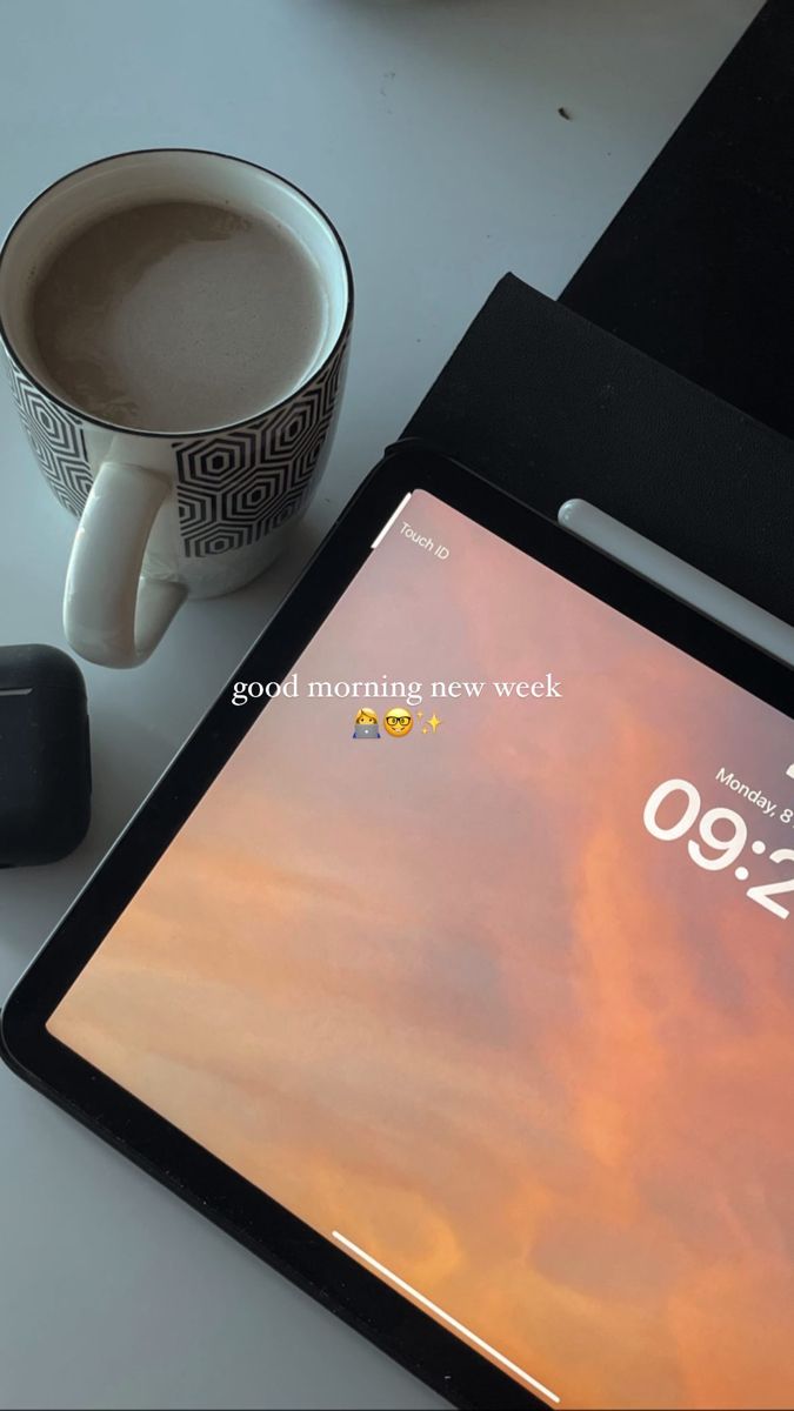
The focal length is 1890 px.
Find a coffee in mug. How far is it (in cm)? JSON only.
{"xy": [178, 316], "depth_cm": 49.1}
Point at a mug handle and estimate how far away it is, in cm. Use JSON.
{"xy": [114, 570], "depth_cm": 46.3}
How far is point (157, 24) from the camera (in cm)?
60.4
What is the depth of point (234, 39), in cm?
60.6
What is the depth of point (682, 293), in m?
0.566
